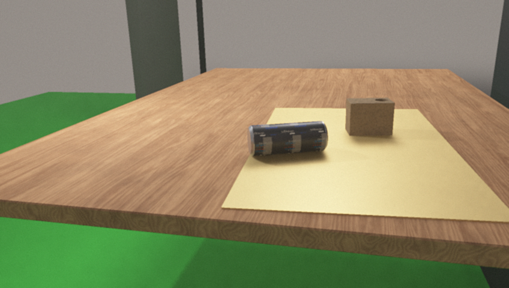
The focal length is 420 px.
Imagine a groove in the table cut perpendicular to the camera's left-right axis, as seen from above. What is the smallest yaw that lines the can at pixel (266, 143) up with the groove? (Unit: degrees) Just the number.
81
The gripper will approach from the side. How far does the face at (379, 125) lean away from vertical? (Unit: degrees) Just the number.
0
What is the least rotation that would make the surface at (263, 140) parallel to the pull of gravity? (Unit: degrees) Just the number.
14
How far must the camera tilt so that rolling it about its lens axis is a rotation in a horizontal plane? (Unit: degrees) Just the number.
73
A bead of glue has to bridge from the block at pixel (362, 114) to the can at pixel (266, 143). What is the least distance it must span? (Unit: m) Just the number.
0.092
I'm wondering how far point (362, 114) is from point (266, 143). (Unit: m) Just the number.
0.229
